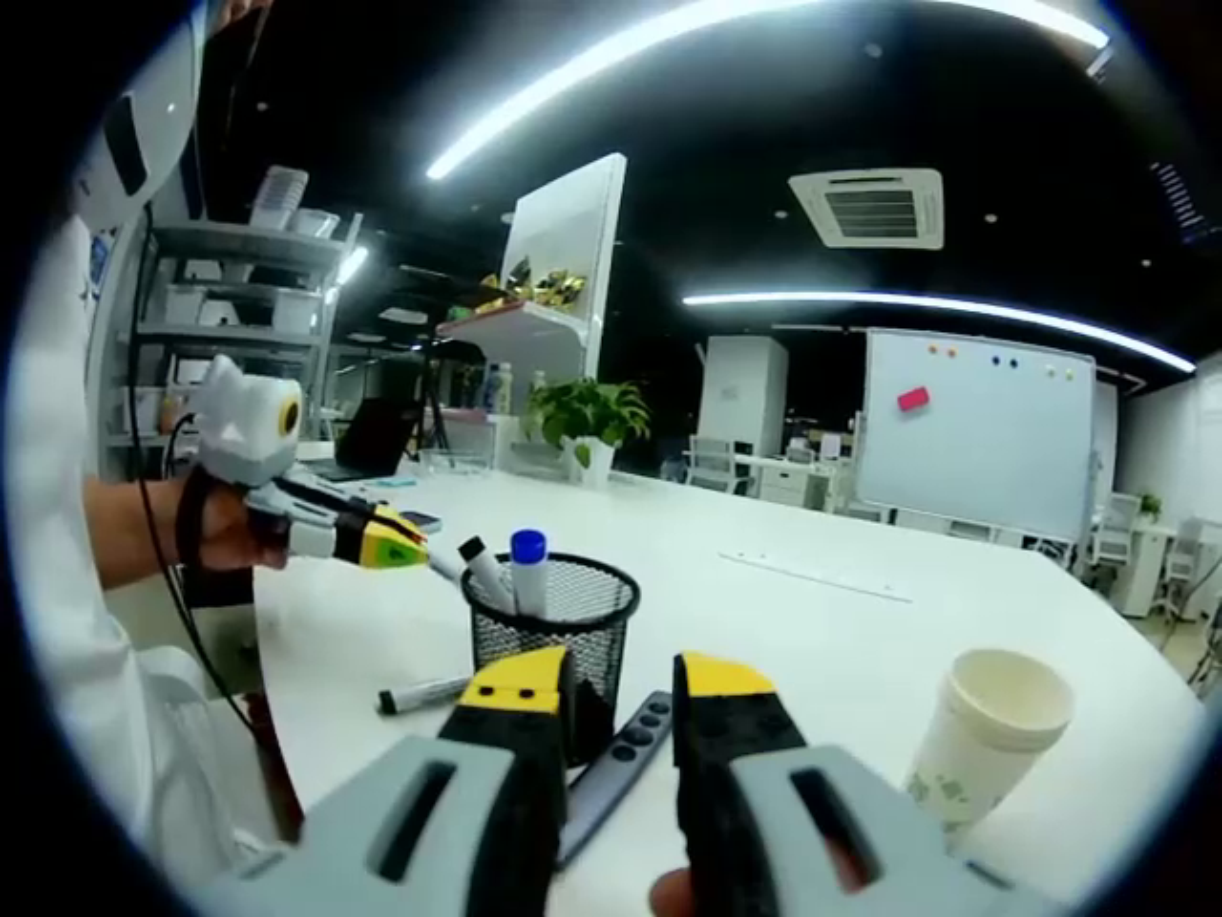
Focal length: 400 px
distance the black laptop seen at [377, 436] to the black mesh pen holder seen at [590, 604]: 97.8 cm
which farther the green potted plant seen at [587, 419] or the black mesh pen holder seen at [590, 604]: the green potted plant
